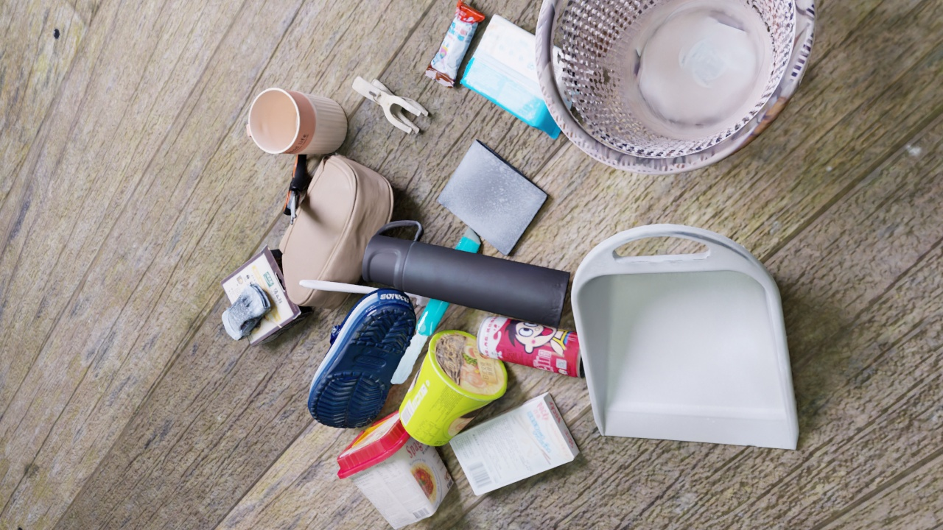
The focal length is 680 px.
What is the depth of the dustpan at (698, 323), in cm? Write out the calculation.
Opposite edges: (576, 330), (786, 330)
Actual size ≈ 21.9 cm
Size in the image = 786 - 576 = 210 px
Depth = focal length · actual size / size in the image = 680 · 21.9 / 210 = 70.9 cm
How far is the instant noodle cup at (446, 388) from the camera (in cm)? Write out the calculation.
Opposite edges: (413, 438), (493, 358)
Actual size ≈ 14.5 cm
Size in the image = √((493 - 413)² + (438 - 358)²) = 113 px
Depth = focal length · actual size / size in the image = 680 · 14.5 / 113 = 87.3 cm
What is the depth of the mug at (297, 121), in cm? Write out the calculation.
Opposite edges: (248, 114), (346, 133)
Actual size ≈ 13.5 cm
Size in the image = √((346 - 248)² + (133 - 114)²) = 100 px
Depth = focal length · actual size / size in the image = 680 · 13.5 / 100 = 91.8 cm
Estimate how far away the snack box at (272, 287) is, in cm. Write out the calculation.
Opposite edges: (244, 262), (282, 333)
Actual size ≈ 11.8 cm
Size in the image = √((282 - 244)² + (333 - 262)²) = 81 px
Depth = focal length · actual size / size in the image = 680 · 11.8 / 81 = 99.1 cm
